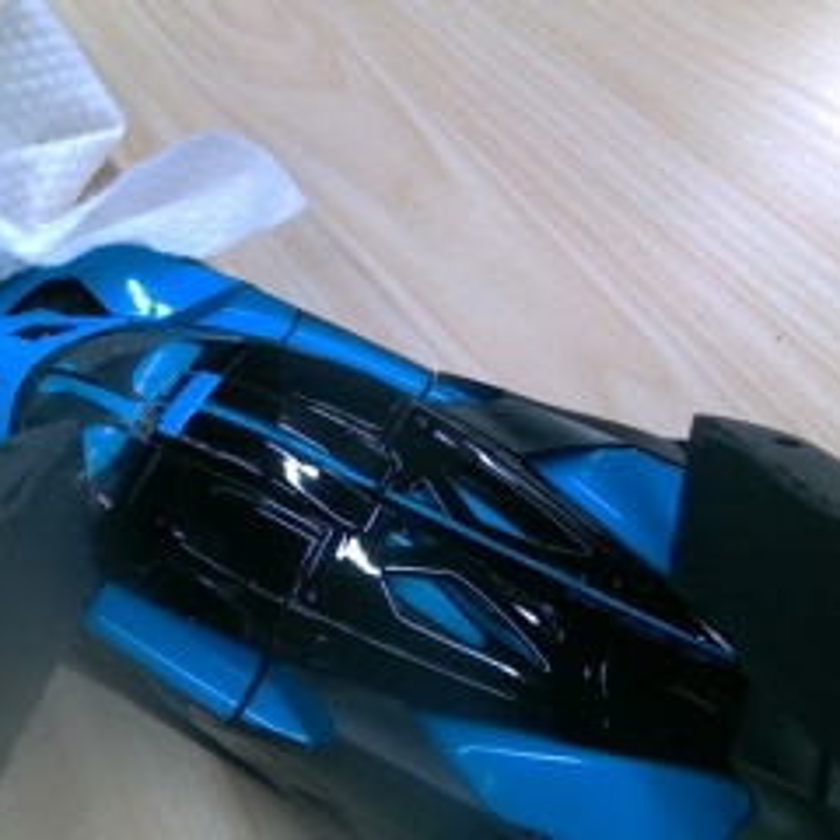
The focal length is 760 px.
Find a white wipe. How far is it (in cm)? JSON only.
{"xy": [22, 120], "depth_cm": 16.5}
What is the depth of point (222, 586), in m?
0.095
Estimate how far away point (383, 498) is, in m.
0.097
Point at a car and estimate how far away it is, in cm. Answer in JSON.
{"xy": [383, 603], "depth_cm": 9.2}
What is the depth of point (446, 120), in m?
0.204
